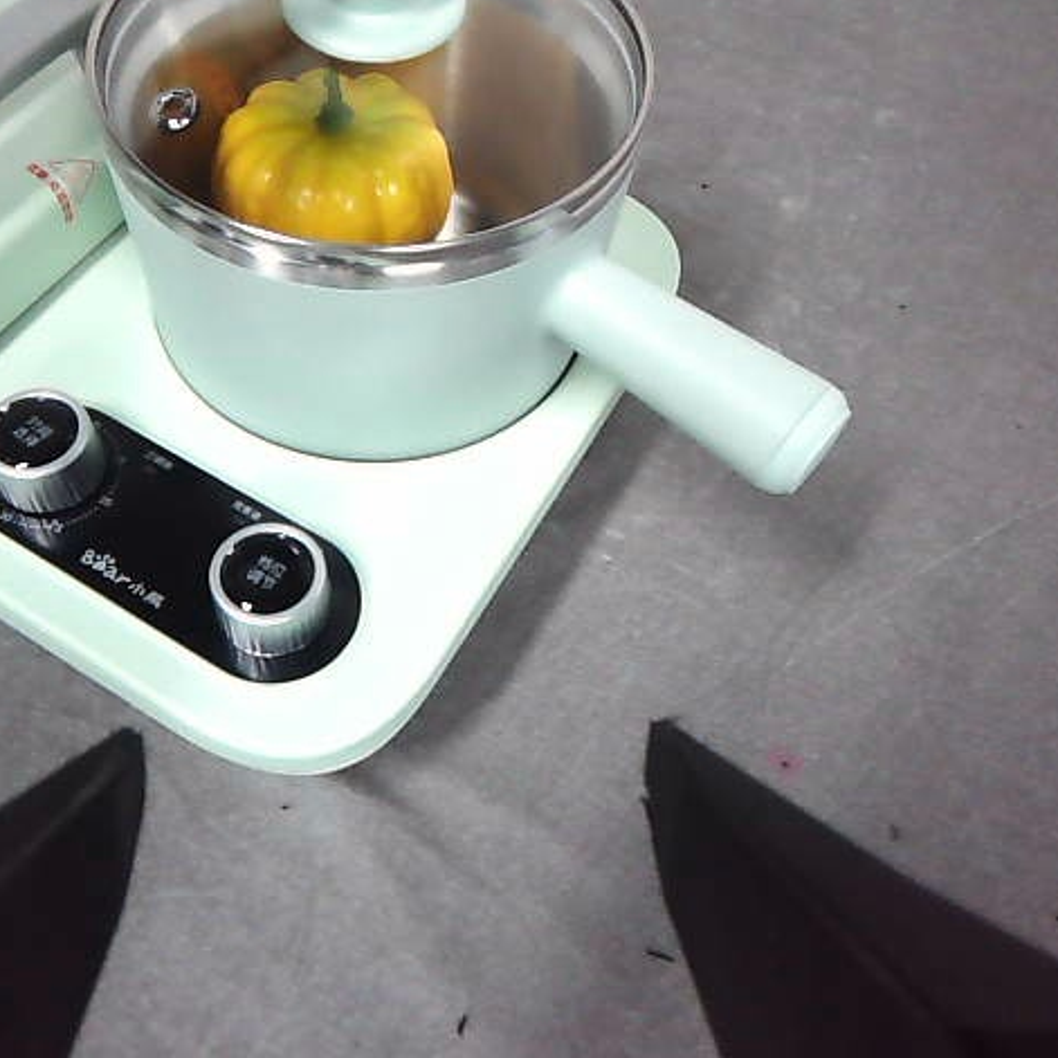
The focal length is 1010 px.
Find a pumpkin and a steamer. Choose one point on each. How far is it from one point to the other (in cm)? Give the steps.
Pumpkin: at (333, 160), depth ≈ 32.3 cm
Steamer: at (353, 338), depth ≈ 27.4 cm
Offset across the image ≈ 6.6 cm
Depth offset = 32.3 - 27.4 = 4.9 cm
Straight-line distance = √(offset across the image² + depth offset²) = √(6.6² + 4.9²) = 8.2 cm
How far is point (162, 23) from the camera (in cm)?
31.0
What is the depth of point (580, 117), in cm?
31.0
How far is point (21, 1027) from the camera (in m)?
0.091
